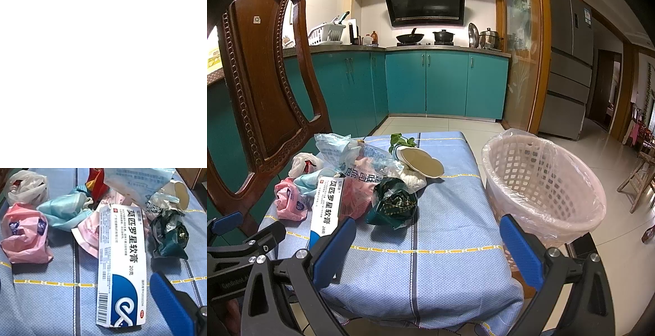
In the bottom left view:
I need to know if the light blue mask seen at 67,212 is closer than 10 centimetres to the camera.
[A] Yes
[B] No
[B] No
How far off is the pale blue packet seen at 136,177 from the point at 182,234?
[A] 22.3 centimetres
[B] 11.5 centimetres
[B] 11.5 centimetres
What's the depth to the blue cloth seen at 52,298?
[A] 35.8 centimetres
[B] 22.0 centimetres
[B] 22.0 centimetres
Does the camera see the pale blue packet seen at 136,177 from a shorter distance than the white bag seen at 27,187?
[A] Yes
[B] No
[A] Yes
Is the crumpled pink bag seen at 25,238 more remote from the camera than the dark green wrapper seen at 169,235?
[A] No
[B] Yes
[A] No
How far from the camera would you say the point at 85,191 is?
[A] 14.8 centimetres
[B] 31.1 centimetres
[B] 31.1 centimetres
